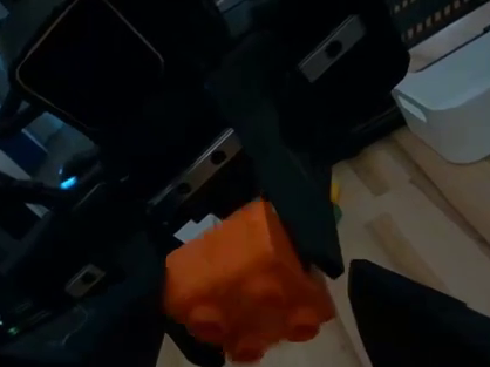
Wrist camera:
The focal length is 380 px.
Question: Could you estimate how far the orange block seen at (247, 300) is from the fingertips of the gripper? (Unit: cm)
Answer: 2.2 cm

